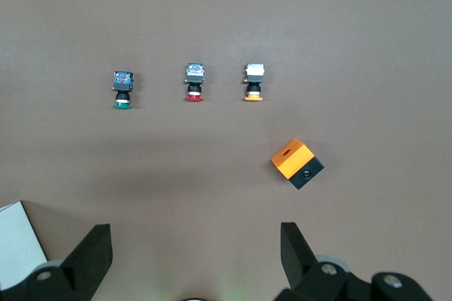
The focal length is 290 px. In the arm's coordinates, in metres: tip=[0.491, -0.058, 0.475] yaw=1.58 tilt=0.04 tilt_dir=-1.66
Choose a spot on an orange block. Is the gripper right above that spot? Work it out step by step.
Orange block: pixel (297, 163)
Going straight down, the gripper lands at: (216, 125)
Error right in the picture ≈ 0.162 m
Error up in the picture ≈ -0.067 m
Picture right, in the arm's axes = (cos(yaw), sin(yaw)) = (cos(1.58), sin(1.58)) = (-0.009, 1.000)
Picture up, in the arm's axes = (-sin(yaw), cos(yaw)) = (-1.000, -0.009)
Move = error right · picture right + error up · picture up = 0.162 · (-0.009, 1.000) + (-0.067) · (-1.000, -0.009) = (0.066, 0.163) m
Goal = tip + move = (0.491, -0.058) + (0.066, 0.163) = (0.557, 0.105) m
Distance to move = √(0.066² + 0.163²) = 0.176 m
Lined up (within 0.02 m)? 0.176 ≥ 0.02, so no
